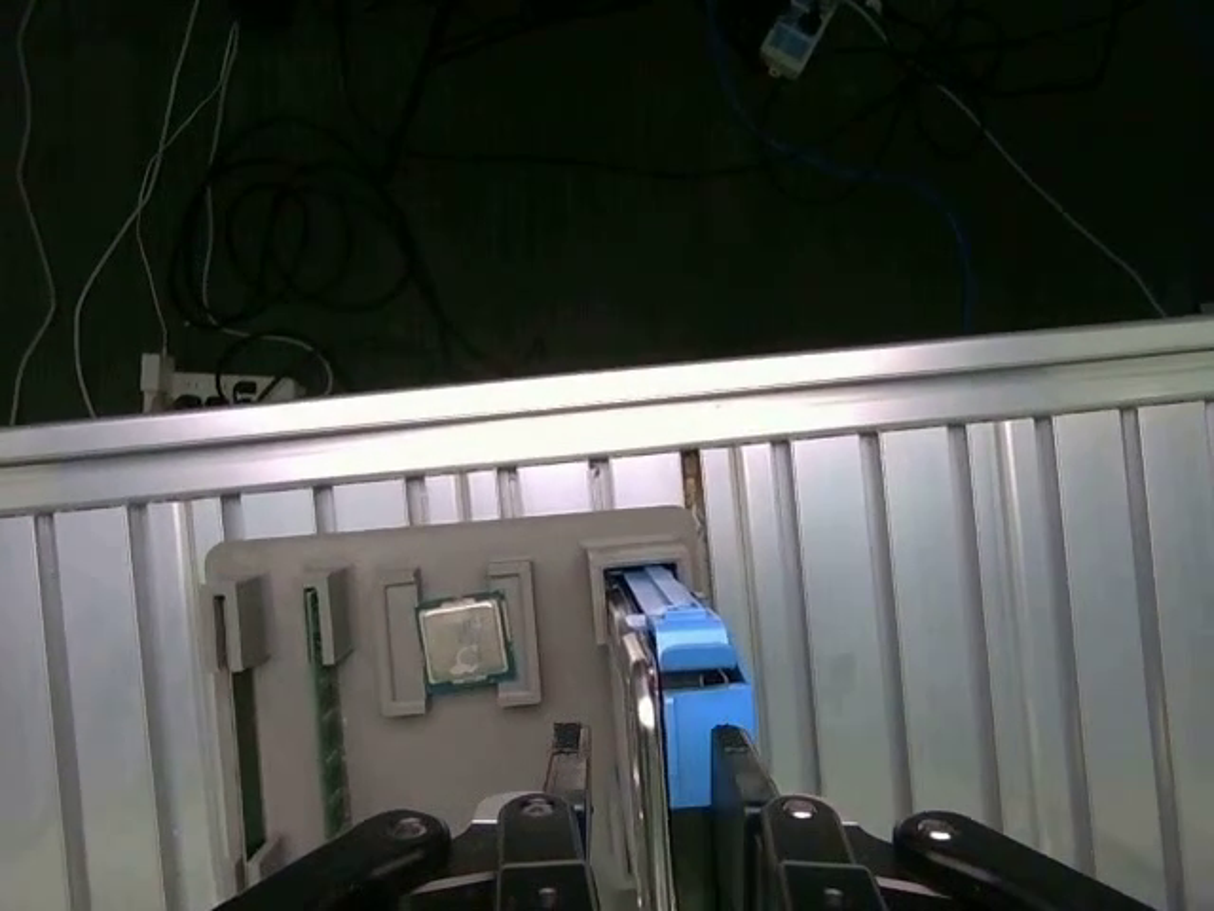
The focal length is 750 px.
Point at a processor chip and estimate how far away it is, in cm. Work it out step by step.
Pixel: (465, 634)
Endpoints: (459, 598), (471, 686)
Span in the image = √((471 − 459)² + (686 − 598)²) = 89 px
Actual span ≈ 3.6 cm
Depth = focal length × actual span / span in the image = 750 × 3.6 / 89 = 30.3 cm
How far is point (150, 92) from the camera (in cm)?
114.1
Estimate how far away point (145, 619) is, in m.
0.32
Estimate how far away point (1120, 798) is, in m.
0.33
